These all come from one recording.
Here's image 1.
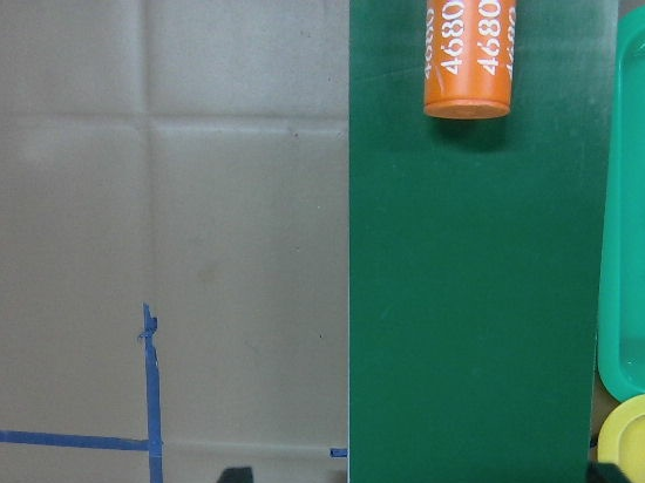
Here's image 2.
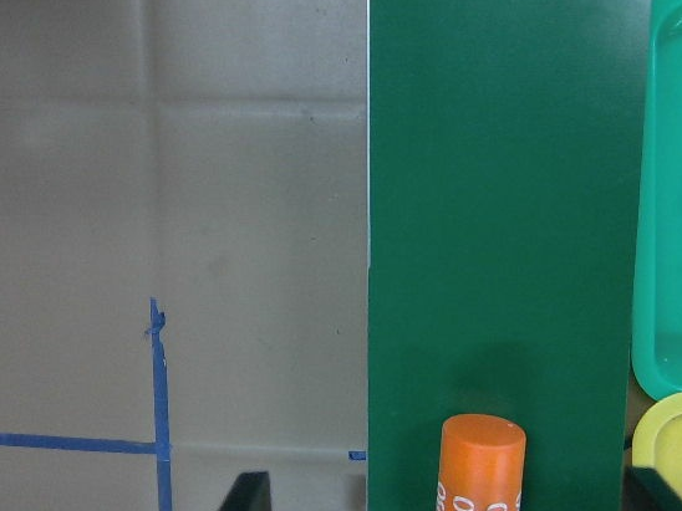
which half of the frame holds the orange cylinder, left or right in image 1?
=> right
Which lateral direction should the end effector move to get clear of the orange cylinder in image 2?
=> left
